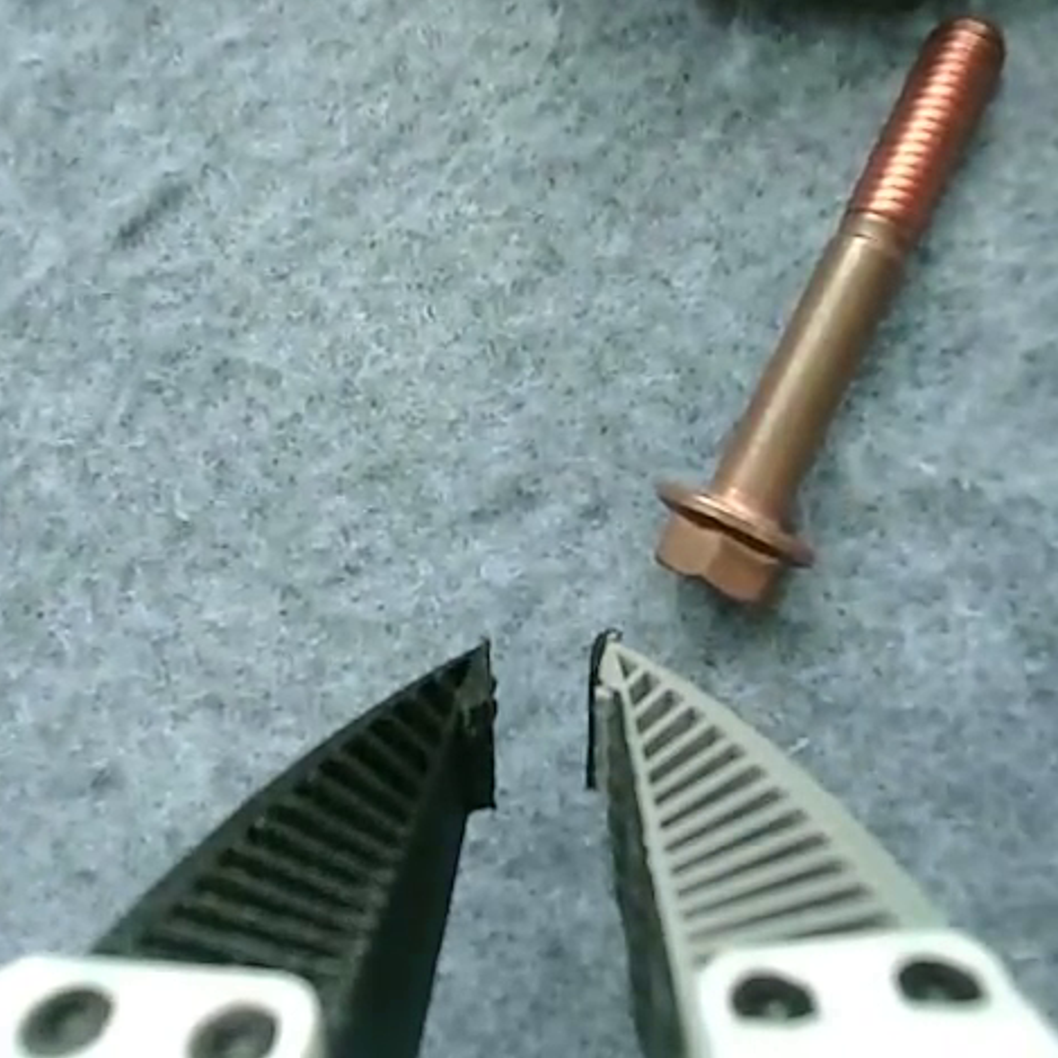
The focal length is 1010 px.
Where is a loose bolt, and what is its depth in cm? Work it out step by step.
Location: (813, 364)
Edge pixels: (710, 582), (926, 39)
Span in the image = sqrt((926 - 710)**2 + (582 - 39)**2) = 584 px
Actual span ~ 7.2 cm
Depth = focal length * actual span / span in the image = 1010 * 7.2 / 584 = 12.5 cm
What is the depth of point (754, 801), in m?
0.097
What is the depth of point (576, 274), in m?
0.139
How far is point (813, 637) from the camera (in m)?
0.129
